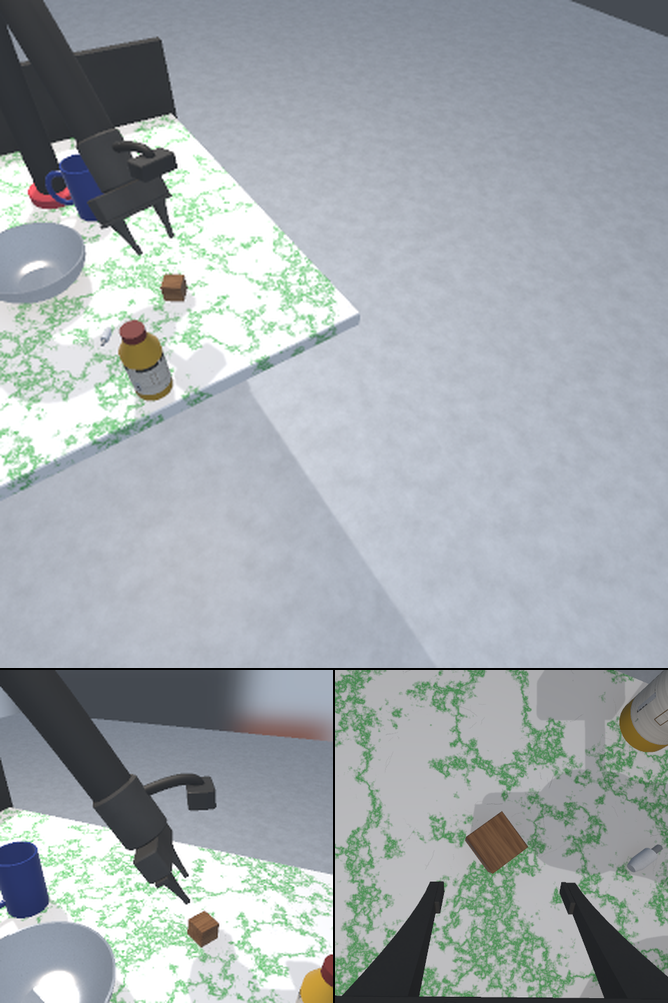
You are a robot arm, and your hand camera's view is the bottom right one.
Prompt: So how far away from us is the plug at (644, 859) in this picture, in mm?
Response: Depth: 215 mm.

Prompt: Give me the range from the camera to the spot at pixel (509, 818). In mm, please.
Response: Roughly 211 mm from the viewpoint.

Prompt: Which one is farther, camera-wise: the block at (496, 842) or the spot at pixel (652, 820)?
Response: That's the spot at pixel (652, 820).

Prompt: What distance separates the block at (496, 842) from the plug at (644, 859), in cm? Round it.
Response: approx 13 cm

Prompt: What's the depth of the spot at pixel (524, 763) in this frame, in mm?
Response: Depth: 218 mm.

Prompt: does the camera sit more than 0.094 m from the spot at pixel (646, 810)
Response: Yep.

